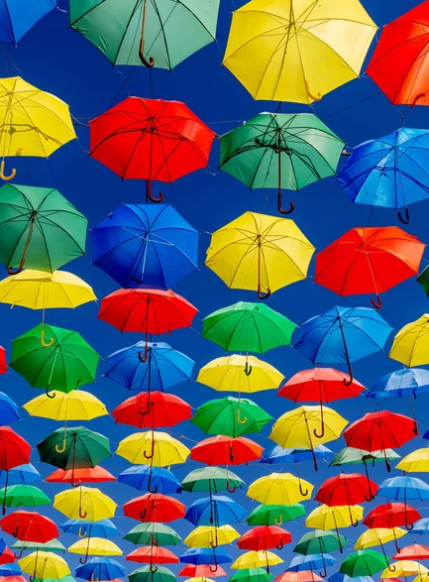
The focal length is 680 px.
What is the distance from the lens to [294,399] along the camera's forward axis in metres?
13.4

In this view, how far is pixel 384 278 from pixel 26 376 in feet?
23.1

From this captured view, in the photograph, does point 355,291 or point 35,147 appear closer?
point 35,147

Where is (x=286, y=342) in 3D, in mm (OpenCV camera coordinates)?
(1373, 978, 12833)

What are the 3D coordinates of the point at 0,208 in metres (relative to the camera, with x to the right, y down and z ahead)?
(-3.07, -1.18, 9.71)

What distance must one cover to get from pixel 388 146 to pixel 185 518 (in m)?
11.9

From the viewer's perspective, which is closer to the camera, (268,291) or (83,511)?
(268,291)

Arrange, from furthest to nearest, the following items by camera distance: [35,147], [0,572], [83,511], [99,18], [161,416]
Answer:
[0,572], [83,511], [161,416], [35,147], [99,18]

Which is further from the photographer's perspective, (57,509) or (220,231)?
(57,509)

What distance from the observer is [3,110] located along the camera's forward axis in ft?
28.7

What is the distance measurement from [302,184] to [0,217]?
4.42 m

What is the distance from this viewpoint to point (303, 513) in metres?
17.6

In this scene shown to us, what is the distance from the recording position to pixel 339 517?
17.6 metres

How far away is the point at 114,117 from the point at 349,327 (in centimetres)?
592

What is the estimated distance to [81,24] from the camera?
307 inches

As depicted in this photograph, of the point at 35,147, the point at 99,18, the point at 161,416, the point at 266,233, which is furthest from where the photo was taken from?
the point at 161,416

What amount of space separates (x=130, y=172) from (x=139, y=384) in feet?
18.2

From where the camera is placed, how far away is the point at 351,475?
53.1 ft

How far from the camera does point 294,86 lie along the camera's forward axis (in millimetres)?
8049

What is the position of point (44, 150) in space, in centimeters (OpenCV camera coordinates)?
(-232, -191, 921)

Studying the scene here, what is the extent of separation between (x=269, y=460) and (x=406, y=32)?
10.9 meters

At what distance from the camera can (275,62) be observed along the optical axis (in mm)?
7983

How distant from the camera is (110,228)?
1028 cm
